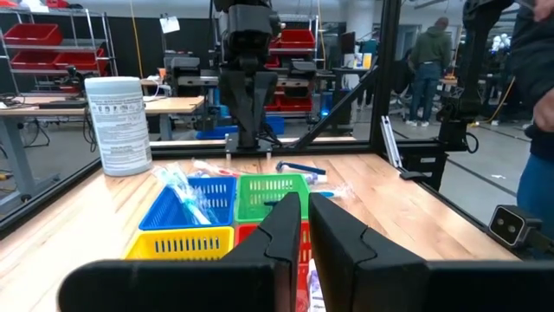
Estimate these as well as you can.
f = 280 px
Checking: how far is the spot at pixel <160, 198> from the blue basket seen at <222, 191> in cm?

Approx. 10.4 cm

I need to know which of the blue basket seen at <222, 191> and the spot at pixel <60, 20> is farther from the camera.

The spot at pixel <60, 20>

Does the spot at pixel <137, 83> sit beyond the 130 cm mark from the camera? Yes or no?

No

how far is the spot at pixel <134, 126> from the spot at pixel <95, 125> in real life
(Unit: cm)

Approx. 7.6 cm

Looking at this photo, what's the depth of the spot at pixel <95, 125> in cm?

Approx. 59.3 cm

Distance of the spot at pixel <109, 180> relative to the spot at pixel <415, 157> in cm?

Approx. 78.1 cm

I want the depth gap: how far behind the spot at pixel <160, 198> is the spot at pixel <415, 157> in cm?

Approx. 38.6 cm

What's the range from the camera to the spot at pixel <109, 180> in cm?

Approx. 60.8 cm

